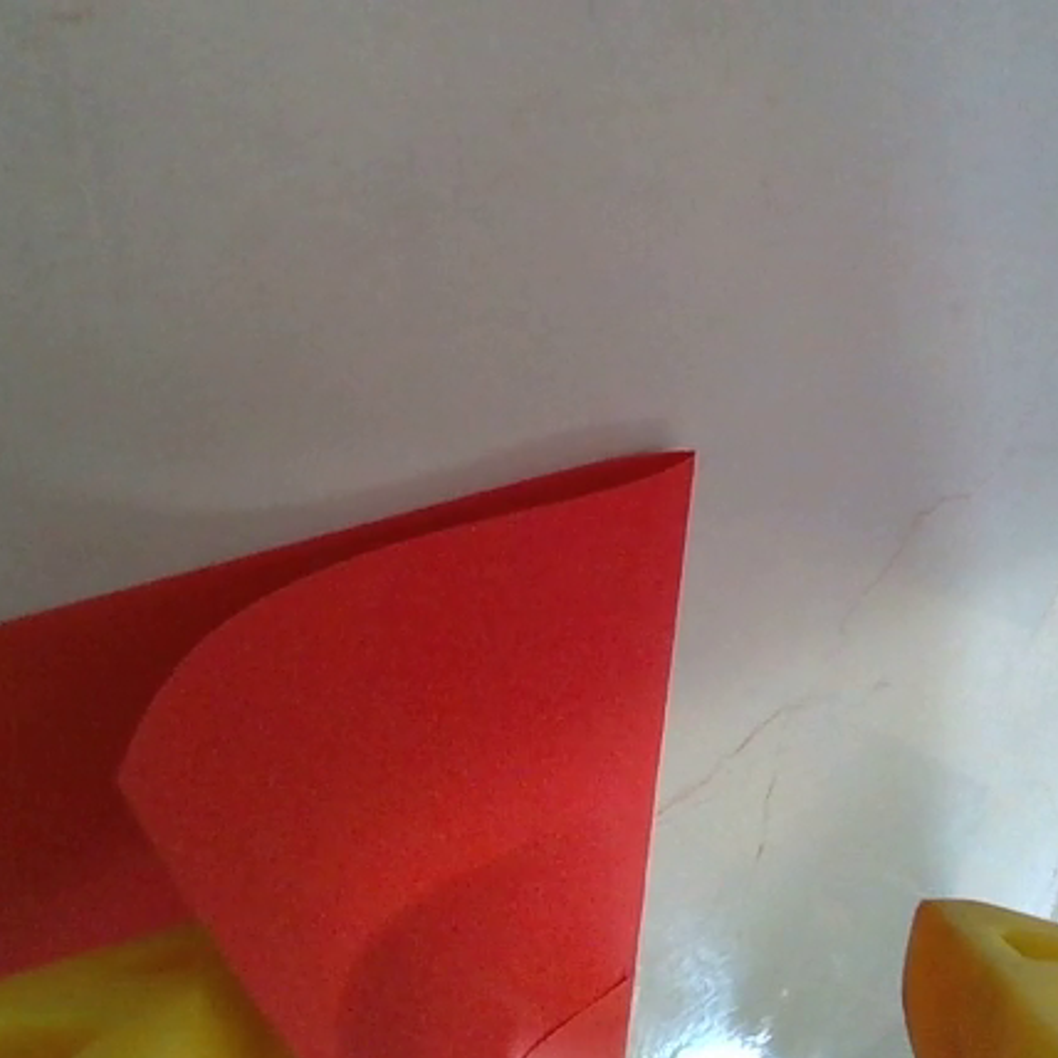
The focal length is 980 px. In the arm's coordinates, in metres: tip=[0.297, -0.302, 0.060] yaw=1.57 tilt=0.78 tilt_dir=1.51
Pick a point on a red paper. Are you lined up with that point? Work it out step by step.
Red paper: at (379, 737)
Going straight down, the gripper lands at: (376, 774)
Offset right in the image ~ 0.001 m
Offset up in the image ~ 0.005 m
Image right, in the arm's axes = (cos(yaw), sin(yaw)) = (cos(1.57), sin(1.57)) = (0.001, 1.000)
Image up, in the arm's axes = (-sin(yaw), cos(yaw)) = (-1.000, 0.001)
Move = offset right * image right + offset up * image up = 0.001 * (0.001, 1.000) + 0.005 * (-1.000, 0.001) = (-0.005, 0.001) m
Goal = tip + move = (0.297, -0.302) + (-0.005, 0.001) = (0.292, -0.301) m
Distance to move = sqrt((-0.005)**2 + 0.001**2) = 0.005 m
Lined up (within 0.02 m)? 0.005 < 0.02, so yes
